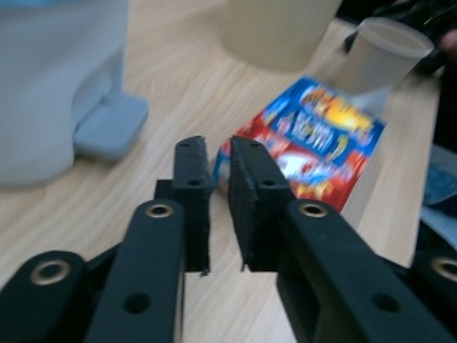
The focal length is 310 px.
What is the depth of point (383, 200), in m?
0.280
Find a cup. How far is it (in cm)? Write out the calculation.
Location: (382, 53)
Opposite edges: (351, 46), (406, 75)
Span in the image = sqrt((406 - 351)**2 + (75 - 46)**2) = 62 px
Physical span ~ 6.3 cm
Distance from the camera = focal length * physical span / span in the image = 310 * 6.3 / 62 = 31.5 cm
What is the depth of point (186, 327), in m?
0.180
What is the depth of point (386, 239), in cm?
25.0
